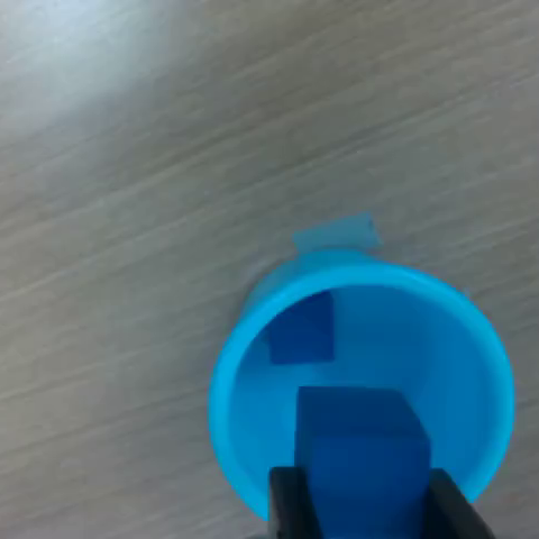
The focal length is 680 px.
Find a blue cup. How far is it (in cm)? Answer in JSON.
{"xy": [338, 317], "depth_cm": 29.1}
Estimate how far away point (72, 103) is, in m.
0.28
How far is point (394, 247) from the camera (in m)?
0.29
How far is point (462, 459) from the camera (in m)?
0.24
